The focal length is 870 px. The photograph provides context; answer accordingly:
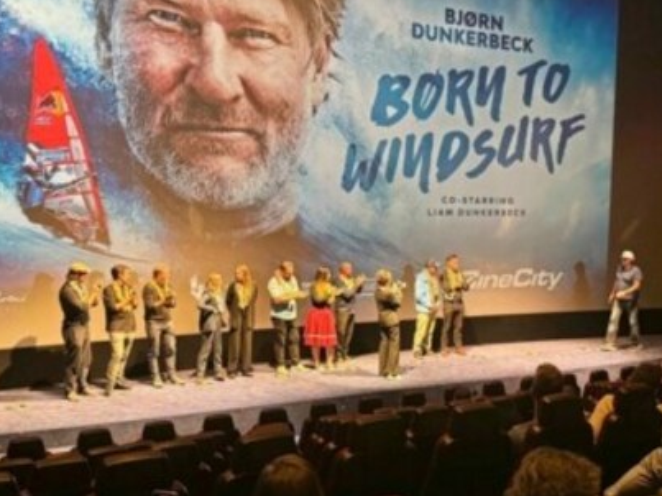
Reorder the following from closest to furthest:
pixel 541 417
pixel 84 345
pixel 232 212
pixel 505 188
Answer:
pixel 541 417 → pixel 84 345 → pixel 232 212 → pixel 505 188

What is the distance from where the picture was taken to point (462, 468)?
4339 mm

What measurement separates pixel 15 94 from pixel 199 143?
1.86m

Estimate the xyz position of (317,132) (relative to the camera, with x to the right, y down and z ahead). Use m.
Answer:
(-0.15, -1.35, 10.14)

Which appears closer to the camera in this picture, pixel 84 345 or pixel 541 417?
pixel 541 417

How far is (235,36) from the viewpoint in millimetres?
9468

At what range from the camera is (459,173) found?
11.2 meters

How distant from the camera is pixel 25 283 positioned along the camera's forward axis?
8.72 meters

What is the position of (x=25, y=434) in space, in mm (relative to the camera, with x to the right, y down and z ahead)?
(-2282, 1396, 6880)

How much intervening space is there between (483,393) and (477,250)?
16.7 feet

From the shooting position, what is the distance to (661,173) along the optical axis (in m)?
12.7

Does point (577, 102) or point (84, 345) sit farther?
point (577, 102)

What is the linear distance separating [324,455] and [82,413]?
3680mm

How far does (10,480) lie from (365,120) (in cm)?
748

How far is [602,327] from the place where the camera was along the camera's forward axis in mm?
12412

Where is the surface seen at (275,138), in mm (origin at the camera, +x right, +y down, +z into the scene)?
(-618, -1231, 9858)

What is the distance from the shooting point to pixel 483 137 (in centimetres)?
1133

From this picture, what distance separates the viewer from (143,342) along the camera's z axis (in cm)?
930

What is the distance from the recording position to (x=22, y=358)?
344 inches

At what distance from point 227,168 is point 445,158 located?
9.80ft

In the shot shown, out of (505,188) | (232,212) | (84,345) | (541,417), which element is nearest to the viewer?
(541,417)

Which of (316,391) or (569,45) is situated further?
(569,45)

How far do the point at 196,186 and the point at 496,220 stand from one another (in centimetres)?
416
